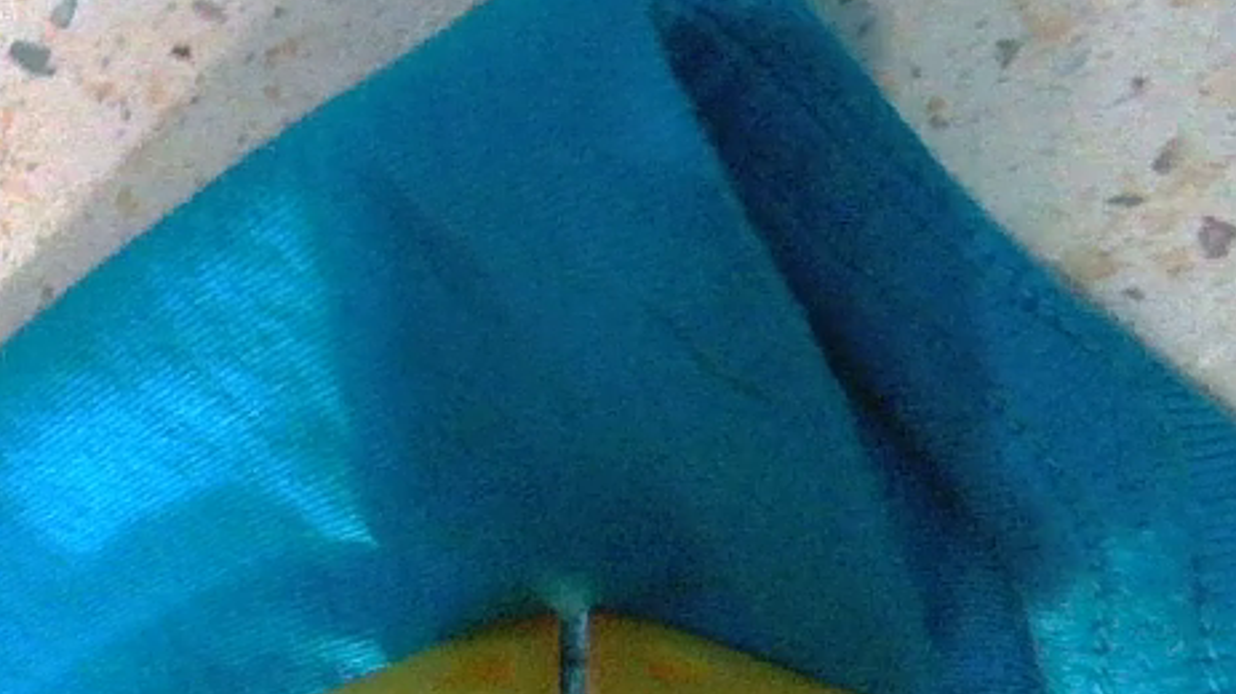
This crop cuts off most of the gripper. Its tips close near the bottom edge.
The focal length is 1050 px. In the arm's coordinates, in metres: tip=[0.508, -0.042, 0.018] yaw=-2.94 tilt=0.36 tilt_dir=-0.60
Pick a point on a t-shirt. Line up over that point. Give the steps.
T-shirt: pixel (481, 377)
Spot straight below the gripper: (577, 665)
Gap right in the image ≈ -0.008 m
Gap up in the image ≈ 0.027 m
Image right, in the arm's axes = (cos(yaw), sin(yaw)) = (cos(-2.94), sin(-2.94)) = (-0.980, -0.200)
Image up, in the arm's axes = (-sin(yaw), cos(yaw)) = (0.200, -0.980)
Move = gap right · image right + gap up · image up = -0.008 · (-0.980, -0.200) + 0.027 · (0.200, -0.980) = (0.013, -0.025) m
Target = tip + move = (0.508, -0.042) + (0.013, -0.025) = (0.521, -0.067) m
Distance to move = √(0.013² + (-0.025)²) = 0.028 m
Lined up to begin with (within 0.02 m)? 0.028 ≥ 0.02, so no
